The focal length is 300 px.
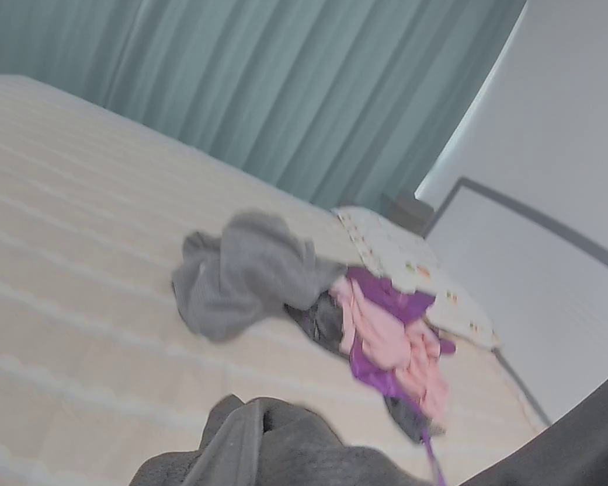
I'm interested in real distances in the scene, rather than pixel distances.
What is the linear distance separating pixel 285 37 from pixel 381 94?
553mm

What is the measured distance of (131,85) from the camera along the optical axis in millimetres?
1262

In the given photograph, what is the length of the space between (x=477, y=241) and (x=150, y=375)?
1182 mm

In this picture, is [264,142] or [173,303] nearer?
[173,303]

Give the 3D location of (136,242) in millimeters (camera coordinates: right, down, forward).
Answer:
(-245, -3, 404)

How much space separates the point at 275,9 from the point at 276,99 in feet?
1.45

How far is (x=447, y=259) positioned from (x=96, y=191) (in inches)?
47.95

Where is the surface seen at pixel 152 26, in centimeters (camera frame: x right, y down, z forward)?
(-69.4, -105.6, 116.1)

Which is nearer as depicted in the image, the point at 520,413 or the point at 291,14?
the point at 520,413

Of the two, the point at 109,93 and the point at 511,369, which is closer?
the point at 511,369

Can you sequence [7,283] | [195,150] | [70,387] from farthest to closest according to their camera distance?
[195,150] → [7,283] → [70,387]

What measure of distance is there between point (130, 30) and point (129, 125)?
0.68 metres

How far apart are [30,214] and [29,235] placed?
5.0 cm

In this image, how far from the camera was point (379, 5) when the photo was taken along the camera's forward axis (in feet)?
4.11

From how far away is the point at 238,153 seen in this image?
4.878ft

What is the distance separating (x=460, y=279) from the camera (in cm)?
108.8

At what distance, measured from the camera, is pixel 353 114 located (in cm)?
147.0

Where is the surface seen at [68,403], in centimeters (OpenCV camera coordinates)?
(-18.3, 12.6, 17.6)

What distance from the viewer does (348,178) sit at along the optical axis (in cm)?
165.0

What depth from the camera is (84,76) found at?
1.19m

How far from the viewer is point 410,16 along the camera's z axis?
1291 millimetres

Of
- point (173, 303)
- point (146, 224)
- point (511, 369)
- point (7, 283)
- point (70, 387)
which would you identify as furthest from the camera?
point (511, 369)

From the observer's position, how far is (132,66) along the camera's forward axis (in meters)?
1.23
